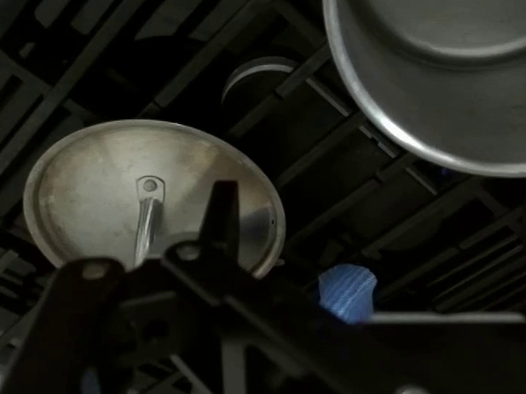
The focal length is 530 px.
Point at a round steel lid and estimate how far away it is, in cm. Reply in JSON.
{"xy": [92, 174], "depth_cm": 36.7}
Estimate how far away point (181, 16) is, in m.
0.341
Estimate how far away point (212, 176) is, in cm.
37.3
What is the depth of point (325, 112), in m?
0.377
